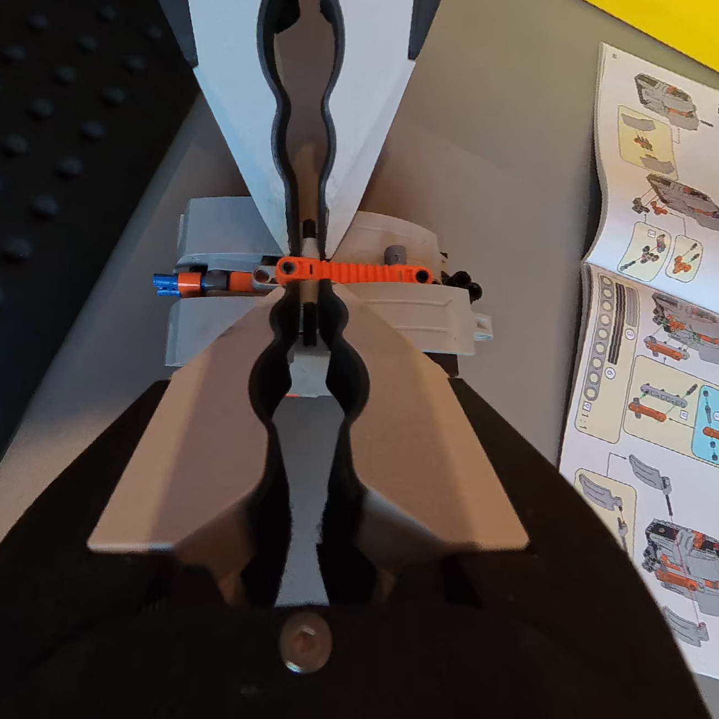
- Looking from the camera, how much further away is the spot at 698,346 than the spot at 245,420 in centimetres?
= 17.9
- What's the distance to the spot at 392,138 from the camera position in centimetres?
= 25.1
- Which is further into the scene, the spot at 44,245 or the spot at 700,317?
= spot at 700,317
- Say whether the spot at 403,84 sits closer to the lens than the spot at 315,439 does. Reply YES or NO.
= YES
